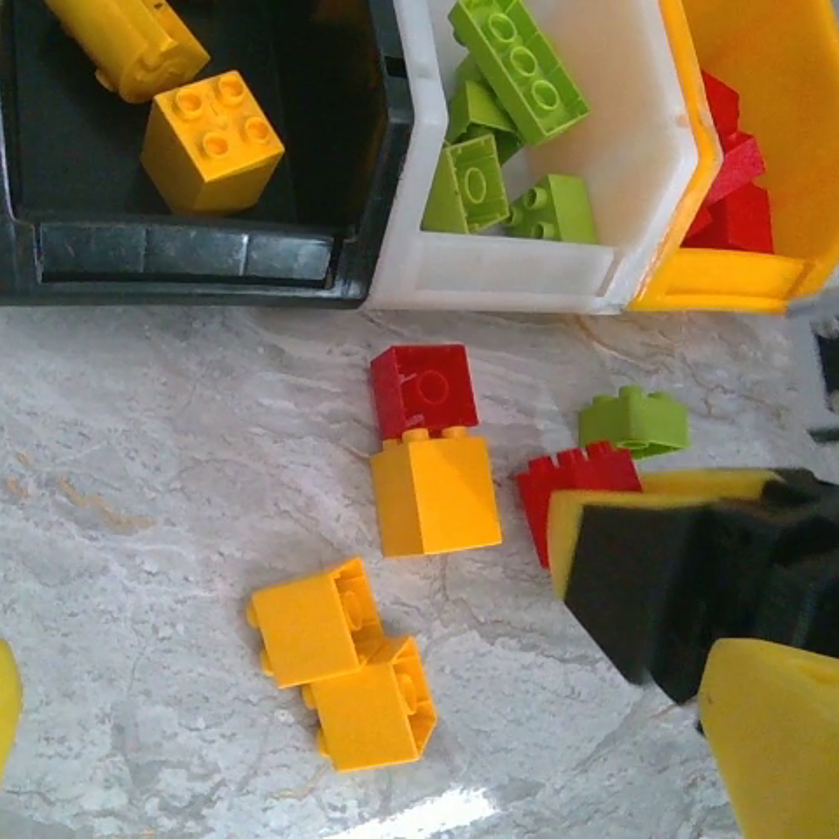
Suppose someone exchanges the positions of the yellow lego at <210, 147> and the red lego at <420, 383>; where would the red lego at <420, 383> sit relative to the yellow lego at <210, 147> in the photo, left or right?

left

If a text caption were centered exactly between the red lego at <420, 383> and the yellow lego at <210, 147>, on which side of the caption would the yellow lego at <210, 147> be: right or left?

left

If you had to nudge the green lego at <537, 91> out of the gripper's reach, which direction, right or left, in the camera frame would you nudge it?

right

